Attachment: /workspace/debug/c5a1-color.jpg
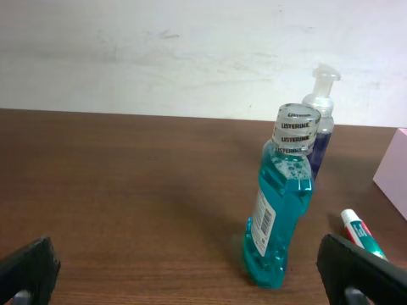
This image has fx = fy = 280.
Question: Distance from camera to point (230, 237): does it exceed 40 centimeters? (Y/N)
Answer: N

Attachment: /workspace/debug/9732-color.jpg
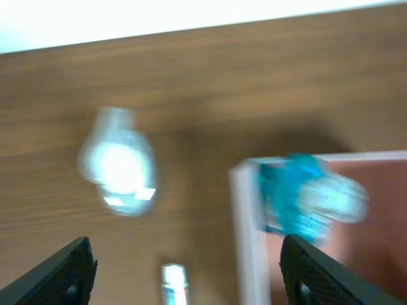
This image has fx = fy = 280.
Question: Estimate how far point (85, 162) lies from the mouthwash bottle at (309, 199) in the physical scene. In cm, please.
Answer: 27.9 centimeters

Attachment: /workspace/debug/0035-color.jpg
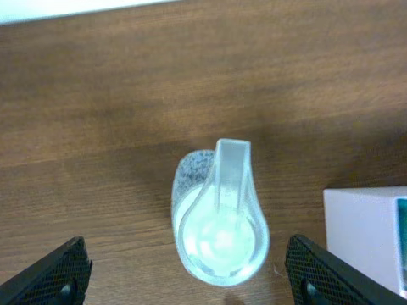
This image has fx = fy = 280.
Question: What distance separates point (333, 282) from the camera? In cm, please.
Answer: 6.9 centimeters

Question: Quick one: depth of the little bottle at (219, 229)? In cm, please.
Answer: 10.5 centimeters

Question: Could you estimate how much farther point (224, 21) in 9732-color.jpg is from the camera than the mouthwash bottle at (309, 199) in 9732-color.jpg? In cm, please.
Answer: 20.8 centimeters

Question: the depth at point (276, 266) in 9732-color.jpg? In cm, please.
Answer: 34.9 centimeters

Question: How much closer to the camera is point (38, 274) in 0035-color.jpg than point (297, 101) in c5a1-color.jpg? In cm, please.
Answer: 55.7 centimeters

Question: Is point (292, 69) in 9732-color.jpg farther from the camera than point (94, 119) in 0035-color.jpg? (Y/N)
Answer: Y

